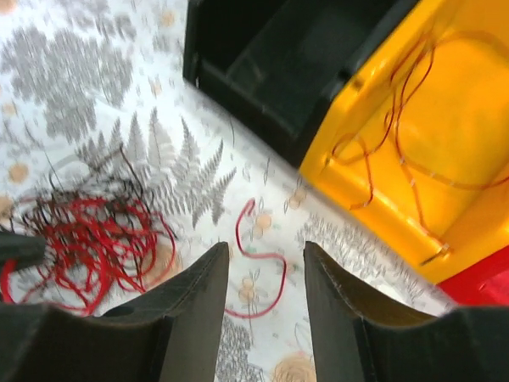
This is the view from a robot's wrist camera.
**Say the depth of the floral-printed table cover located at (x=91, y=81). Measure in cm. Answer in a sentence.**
Relative to the camera, the floral-printed table cover sits at a depth of 31.5 cm.

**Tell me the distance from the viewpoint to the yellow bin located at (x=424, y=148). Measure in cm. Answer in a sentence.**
The z-distance from the camera to the yellow bin is 25.1 cm.

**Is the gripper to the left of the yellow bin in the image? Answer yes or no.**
Yes

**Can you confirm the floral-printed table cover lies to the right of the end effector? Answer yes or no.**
No

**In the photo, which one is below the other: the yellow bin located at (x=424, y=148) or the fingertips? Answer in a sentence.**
The fingertips appear below the yellow bin located at (x=424, y=148) in the photo.

